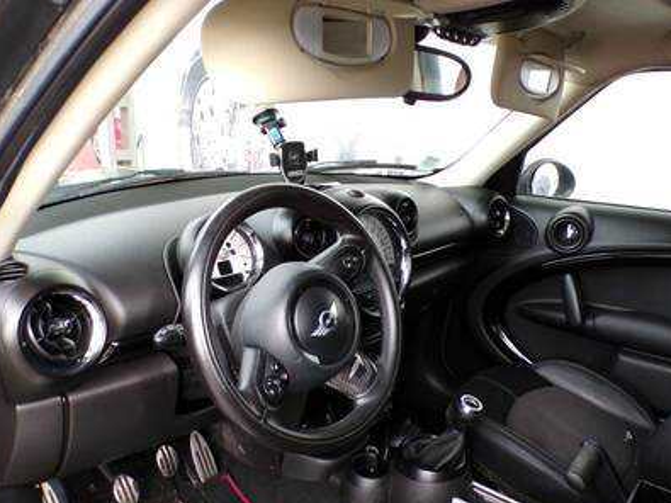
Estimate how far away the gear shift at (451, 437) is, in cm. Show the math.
Endpoints: (406, 464), (481, 400)
Real size ≈ 20.4 cm
Size in the image = √((481 - 406)² + (464 - 400)²) = 99 px
Focal length ≈ 560 px
Distance from the camera = focal length × real size / size in the image = 560 × 20.4 / 99 = 115.4 cm
